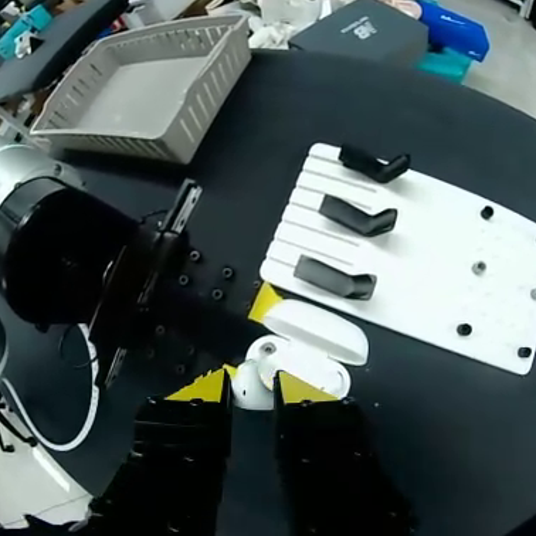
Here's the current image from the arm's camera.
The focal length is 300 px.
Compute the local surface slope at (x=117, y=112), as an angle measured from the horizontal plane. 0°
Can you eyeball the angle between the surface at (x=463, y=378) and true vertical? 90°
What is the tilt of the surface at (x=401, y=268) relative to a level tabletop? 2°
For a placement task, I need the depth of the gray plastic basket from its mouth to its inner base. 0.079 m
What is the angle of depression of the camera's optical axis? 71°
